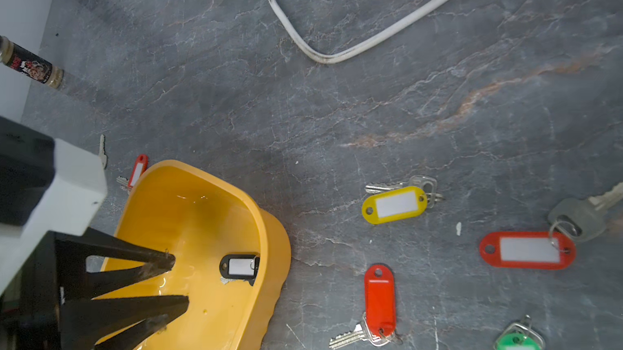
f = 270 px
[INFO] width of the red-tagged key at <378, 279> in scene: 0.022 metres
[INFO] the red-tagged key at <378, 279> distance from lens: 0.212 metres
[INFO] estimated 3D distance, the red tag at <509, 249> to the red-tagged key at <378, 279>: 0.087 metres
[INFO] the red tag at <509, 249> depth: 0.181 metres
